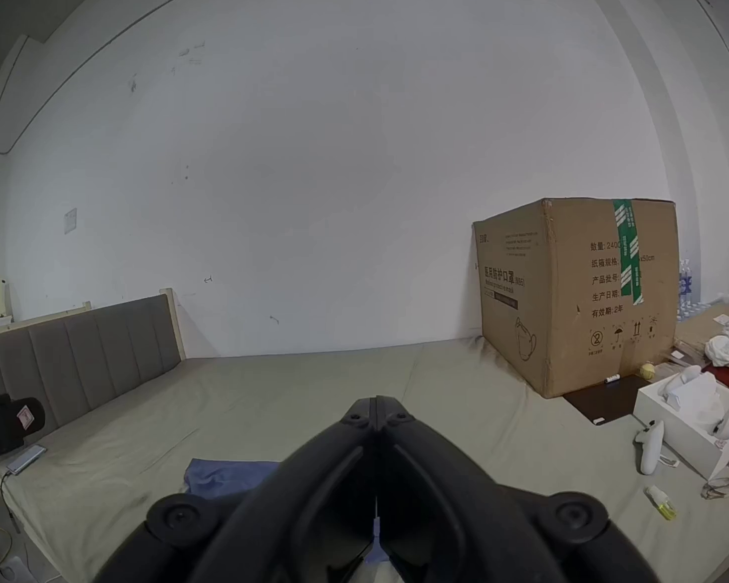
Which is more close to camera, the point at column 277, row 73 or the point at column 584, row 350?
point at column 584, row 350
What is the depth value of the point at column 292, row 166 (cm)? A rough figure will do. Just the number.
116
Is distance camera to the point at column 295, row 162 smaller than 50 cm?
No.
